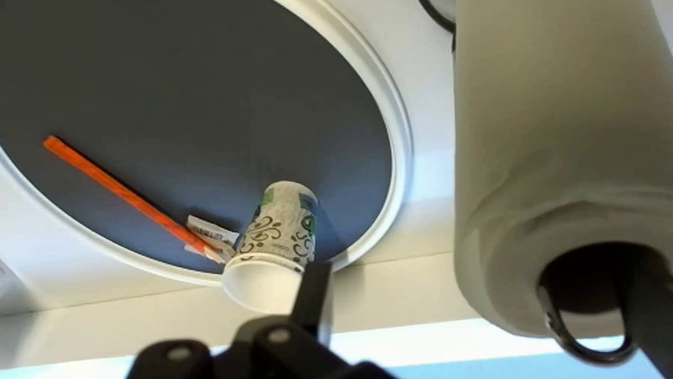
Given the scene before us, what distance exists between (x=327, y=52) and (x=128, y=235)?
379 mm

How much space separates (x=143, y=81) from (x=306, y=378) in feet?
1.606

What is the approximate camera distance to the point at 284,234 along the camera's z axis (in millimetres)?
544

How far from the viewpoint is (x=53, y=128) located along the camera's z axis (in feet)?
1.953

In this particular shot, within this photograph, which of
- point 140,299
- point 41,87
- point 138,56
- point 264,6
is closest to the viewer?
point 264,6

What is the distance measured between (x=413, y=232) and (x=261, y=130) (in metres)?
0.230

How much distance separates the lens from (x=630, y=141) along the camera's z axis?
0.162 m

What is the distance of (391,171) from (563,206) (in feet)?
1.384

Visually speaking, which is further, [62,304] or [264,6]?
[62,304]

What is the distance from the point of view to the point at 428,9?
45.8 cm

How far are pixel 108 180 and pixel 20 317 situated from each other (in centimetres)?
44.9

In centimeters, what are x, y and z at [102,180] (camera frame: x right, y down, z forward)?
(-25.5, -0.9, 63.1)

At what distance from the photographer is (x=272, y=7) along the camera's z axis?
46.2 cm

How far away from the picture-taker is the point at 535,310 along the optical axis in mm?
180

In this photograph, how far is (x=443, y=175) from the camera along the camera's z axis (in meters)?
0.599

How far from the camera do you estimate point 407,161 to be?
0.566m

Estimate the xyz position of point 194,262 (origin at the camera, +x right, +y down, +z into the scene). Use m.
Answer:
(-0.184, 0.096, 0.734)

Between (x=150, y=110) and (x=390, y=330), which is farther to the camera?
(x=390, y=330)

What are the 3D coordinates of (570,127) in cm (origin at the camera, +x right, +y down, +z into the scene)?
(7.3, -1.9, 17.0)

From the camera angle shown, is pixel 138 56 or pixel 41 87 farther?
pixel 41 87

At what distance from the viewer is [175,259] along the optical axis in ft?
2.412

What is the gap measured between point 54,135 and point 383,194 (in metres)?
0.348

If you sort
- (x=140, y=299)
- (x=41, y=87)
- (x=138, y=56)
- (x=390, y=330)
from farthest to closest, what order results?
(x=140, y=299), (x=390, y=330), (x=41, y=87), (x=138, y=56)
